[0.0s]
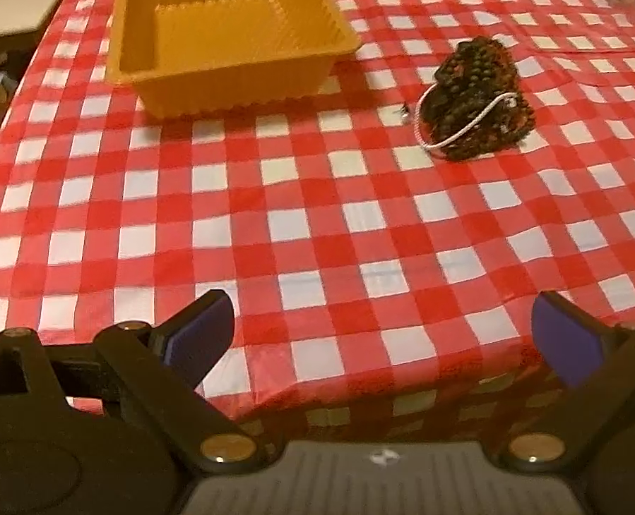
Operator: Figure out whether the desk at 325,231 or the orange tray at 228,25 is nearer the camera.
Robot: The desk.
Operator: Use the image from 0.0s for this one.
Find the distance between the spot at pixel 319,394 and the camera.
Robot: About 29.8 centimetres.
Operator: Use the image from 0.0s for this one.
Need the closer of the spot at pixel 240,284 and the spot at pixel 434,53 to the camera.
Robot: The spot at pixel 240,284.
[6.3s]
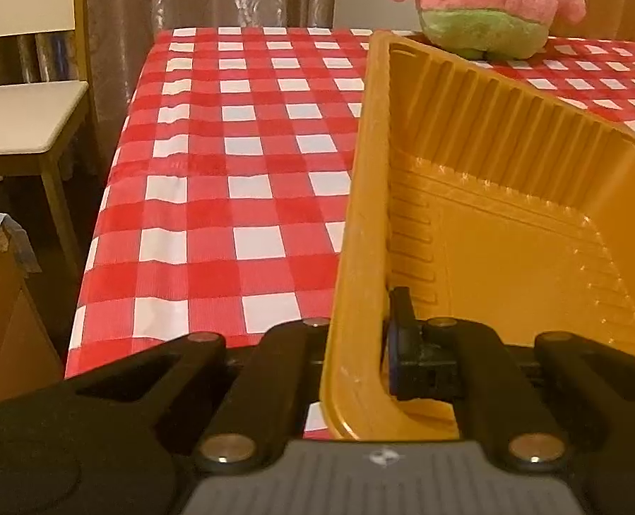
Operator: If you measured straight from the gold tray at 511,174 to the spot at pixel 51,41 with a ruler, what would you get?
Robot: About 140.6 centimetres.
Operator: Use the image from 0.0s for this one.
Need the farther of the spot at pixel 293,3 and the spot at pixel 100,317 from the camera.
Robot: The spot at pixel 293,3.
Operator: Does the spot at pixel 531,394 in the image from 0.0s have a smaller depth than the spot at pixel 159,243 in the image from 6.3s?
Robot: Nope.
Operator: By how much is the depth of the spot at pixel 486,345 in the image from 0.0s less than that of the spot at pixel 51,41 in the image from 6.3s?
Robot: 95.5 centimetres.
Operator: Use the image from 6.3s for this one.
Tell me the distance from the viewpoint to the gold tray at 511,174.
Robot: About 30.7 centimetres.
